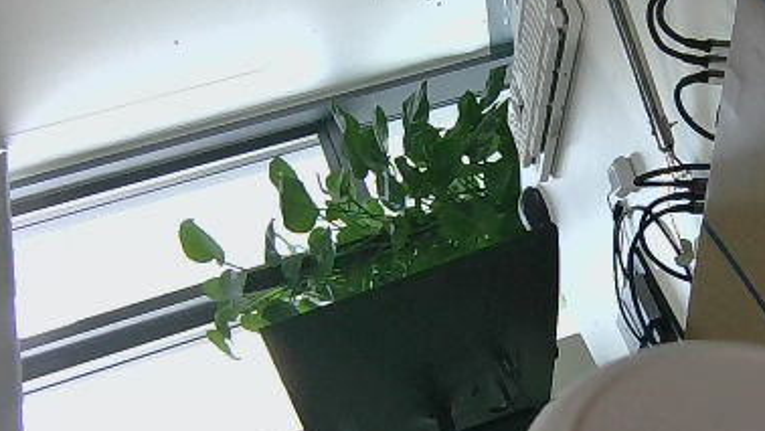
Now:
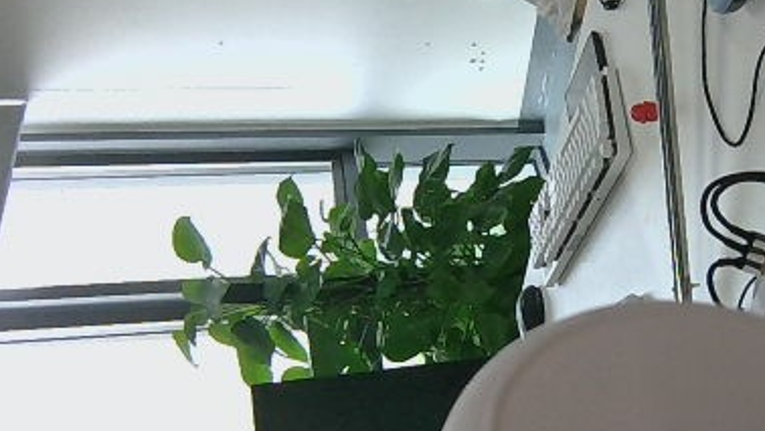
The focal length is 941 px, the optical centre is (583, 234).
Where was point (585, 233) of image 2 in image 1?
[563, 115]
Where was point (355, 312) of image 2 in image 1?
[376, 271]
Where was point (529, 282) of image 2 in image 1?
[525, 185]
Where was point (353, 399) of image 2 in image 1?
[366, 319]
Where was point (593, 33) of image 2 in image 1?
out of view
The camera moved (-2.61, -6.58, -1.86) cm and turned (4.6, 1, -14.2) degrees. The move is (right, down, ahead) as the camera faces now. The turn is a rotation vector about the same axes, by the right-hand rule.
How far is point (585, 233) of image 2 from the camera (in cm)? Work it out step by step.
Same point in image 1: (563, 115)
Lens distortion: small
With the camera's turn undone = (563, 115) rotated by (-4.6, -1, 14.2) degrees = (567, 187)
Shift in y = 187 - 233 = -46 px
Pixels from centre = 187 - 234 = -47 px
Depth = (focal length * move down - pixels from centre * move ahead) / shift = (941 * (-6.58) - (-47) * (-1.86)) / (-46) = (-6191.78 - 87.42) / (-46) = -6279.2 / (-46) = 136.5 cm
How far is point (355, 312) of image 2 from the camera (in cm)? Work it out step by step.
Same point in image 1: (376, 271)
Lens distortion: small
With the camera's turn undone = (376, 271) rotated by (-4.6, -1, 14.2) degrees = (346, 292)
Shift in y = 292 - 312 = -20 px
Pixels from centre = 292 - 234 = 58 px
Depth = (focal length * move down - pixels from centre * move ahead) / shift = (941 * (-6.58) - 58 * (-1.86)) / (-20) = (-6191.78 - (-107.88)) / (-20) = -6083.9 / (-20) = 304.2 cm
